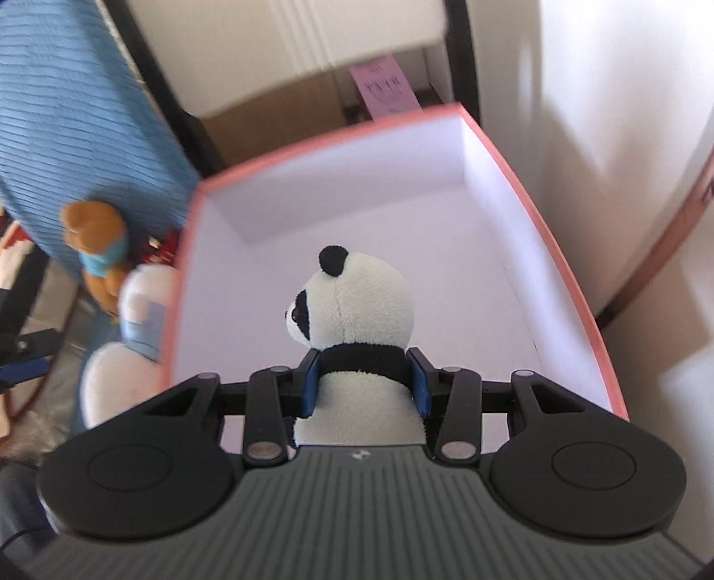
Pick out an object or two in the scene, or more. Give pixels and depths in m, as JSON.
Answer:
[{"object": "soft black-and-white panda toy", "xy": [357, 312], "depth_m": 0.122}, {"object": "pink cardboard box", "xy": [576, 312], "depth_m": 0.182}]

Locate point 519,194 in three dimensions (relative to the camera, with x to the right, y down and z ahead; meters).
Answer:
(0.123, -0.074, 0.238)

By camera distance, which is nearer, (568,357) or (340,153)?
(568,357)

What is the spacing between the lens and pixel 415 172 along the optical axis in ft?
1.074

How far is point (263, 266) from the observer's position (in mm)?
353

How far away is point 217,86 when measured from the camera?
25.0cm

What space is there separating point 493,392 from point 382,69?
1.056 m

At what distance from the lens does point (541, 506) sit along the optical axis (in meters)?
0.040

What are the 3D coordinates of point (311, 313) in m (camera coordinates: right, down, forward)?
(-0.020, 0.010, 0.127)

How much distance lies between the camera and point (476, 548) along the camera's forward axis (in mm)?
35

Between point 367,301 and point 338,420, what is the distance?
0.150 ft

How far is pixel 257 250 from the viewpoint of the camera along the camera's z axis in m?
0.362

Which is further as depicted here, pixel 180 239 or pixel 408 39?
pixel 180 239

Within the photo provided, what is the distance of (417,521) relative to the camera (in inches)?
1.63

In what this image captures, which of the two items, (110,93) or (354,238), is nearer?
(110,93)

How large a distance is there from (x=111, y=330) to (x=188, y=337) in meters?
0.333

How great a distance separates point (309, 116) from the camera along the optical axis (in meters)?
0.693

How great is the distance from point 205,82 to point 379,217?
228 mm
